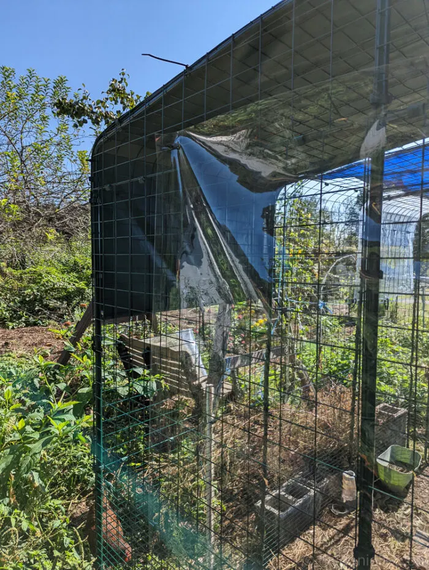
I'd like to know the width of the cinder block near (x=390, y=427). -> 0.5 feet.
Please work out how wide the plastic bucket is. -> 0.7 feet.
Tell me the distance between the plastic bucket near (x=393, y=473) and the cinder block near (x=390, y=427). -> 0.8 feet.
